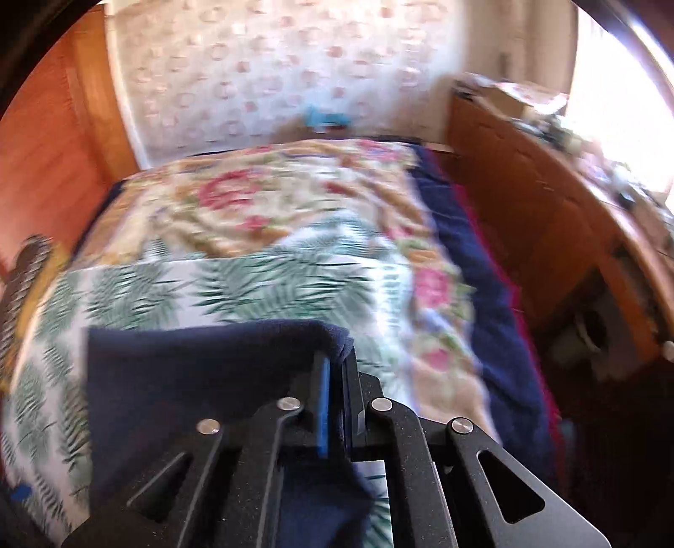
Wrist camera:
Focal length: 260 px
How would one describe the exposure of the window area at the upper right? Very bright and overexposed
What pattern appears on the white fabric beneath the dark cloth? Green leaves or fronds
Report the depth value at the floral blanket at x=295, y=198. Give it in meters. Looks like 0.789 metres.
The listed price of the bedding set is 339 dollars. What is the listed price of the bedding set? The listed price of the bedding set is 339 dollars.
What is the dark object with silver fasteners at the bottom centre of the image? It is a black two-fingered gripper.
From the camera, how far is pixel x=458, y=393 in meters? Around 0.420 metres.
